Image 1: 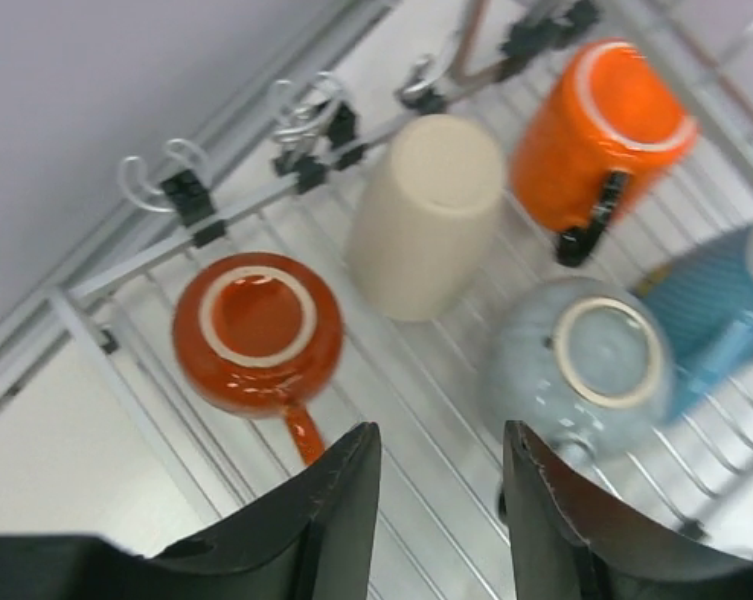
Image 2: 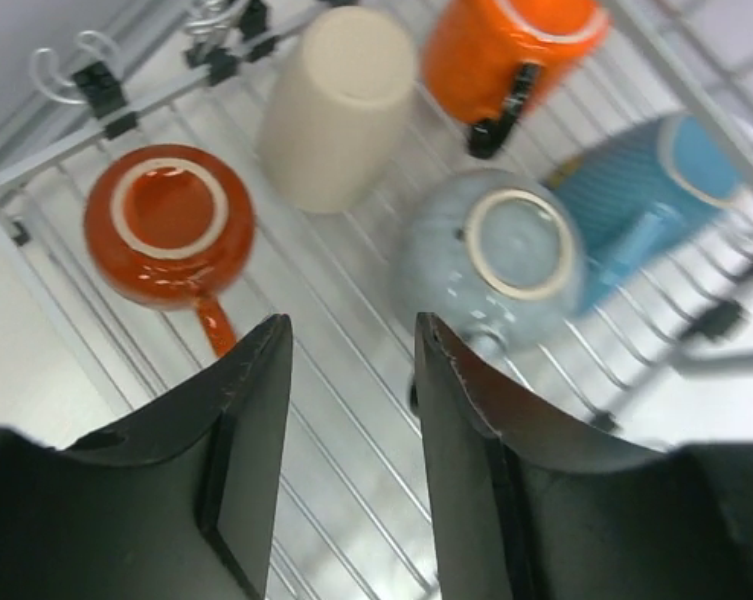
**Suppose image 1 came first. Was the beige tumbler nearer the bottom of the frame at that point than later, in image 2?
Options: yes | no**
yes

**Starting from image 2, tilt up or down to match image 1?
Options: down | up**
up

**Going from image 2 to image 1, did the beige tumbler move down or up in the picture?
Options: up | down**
down

